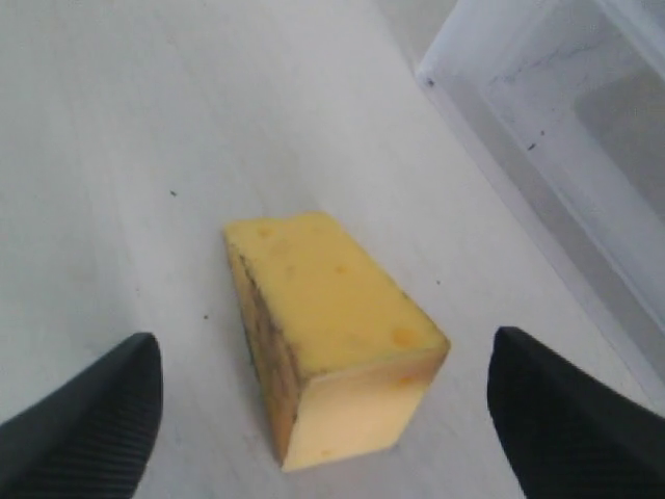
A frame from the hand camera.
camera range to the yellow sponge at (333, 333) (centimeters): 11.0
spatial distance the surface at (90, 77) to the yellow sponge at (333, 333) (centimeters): 11.5
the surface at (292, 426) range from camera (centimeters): 11.3
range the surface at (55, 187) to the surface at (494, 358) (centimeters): 12.5
